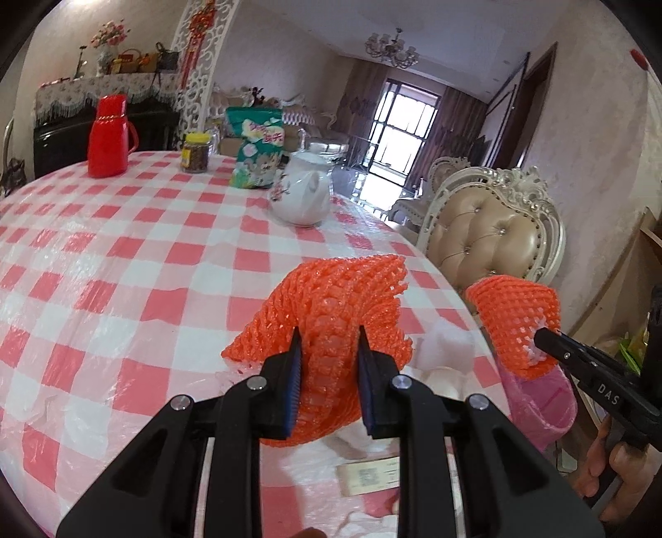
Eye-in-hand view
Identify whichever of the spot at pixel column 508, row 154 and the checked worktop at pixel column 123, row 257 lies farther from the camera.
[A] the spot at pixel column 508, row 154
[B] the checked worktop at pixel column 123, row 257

[A] the spot at pixel column 508, row 154

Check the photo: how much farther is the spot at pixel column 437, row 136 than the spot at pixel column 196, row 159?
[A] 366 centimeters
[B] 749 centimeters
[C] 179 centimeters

[A] 366 centimeters

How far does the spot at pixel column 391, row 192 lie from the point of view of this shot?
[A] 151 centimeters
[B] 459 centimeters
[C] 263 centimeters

[B] 459 centimeters

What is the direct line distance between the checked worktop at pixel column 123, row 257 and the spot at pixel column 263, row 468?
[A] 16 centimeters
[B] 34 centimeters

[B] 34 centimeters

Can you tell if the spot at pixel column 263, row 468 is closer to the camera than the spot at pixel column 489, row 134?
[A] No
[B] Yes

[B] Yes

